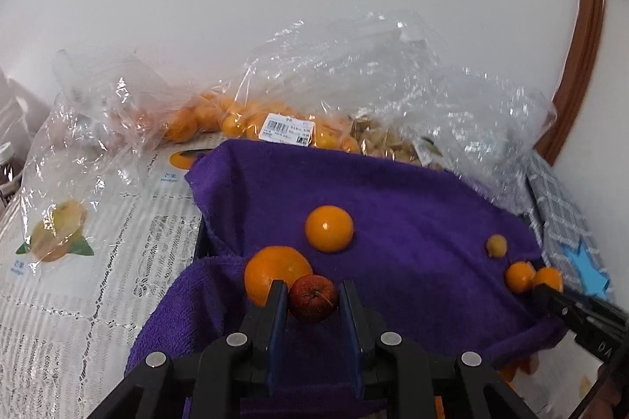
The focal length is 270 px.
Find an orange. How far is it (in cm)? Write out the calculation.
Position in the image: (273, 262)
Edges: (245, 289), (299, 252)
Apparent span = sqrt((299 - 245)**2 + (289 - 252)**2) = 65 px
True span ~ 3.7 cm
Distance from the camera = focal length * true span / apparent span = 270 * 3.7 / 65 = 15.4 cm
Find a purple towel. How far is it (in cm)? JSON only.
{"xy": [416, 262], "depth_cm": 21.2}
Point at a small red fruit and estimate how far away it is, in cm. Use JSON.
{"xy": [312, 302], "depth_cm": 10.8}
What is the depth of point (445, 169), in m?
0.293
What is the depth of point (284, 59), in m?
0.291
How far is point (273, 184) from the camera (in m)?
0.234
